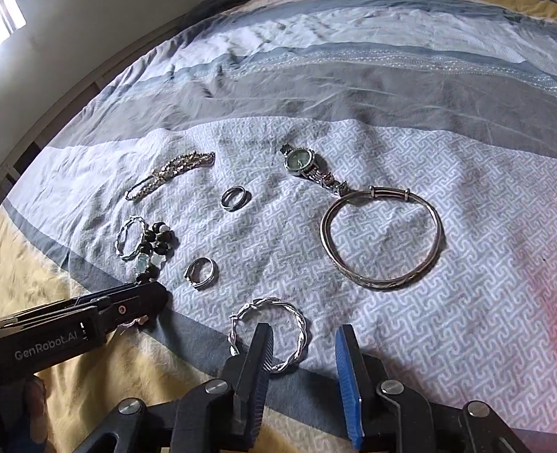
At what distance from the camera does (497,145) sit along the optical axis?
0.162 meters

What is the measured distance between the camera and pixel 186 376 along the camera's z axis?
132mm

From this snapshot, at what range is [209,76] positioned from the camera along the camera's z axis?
1.409 feet

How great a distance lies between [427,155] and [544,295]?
0.119 metres

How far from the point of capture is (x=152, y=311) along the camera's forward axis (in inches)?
6.23

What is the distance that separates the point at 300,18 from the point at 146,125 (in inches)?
19.77

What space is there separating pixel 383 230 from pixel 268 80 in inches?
10.42

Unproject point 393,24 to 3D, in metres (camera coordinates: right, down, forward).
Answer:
(0.206, -0.397, 0.424)

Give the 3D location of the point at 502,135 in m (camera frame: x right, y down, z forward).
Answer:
(0.170, -0.078, 0.167)

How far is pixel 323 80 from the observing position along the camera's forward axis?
0.286m

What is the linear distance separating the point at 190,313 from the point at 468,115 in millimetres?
258

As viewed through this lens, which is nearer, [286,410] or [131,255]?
[286,410]

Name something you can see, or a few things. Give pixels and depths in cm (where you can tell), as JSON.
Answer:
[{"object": "small watch", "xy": [300, 160], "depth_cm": 21.1}, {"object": "silver bangle", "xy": [373, 284]}, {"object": "twisted silver hoop earring", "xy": [301, 321]}]

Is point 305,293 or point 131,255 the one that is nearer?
point 305,293

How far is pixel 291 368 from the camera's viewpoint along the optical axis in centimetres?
12.2

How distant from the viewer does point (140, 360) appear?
14.6 cm

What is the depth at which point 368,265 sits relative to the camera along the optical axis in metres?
0.145

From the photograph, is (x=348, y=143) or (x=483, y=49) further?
(x=483, y=49)
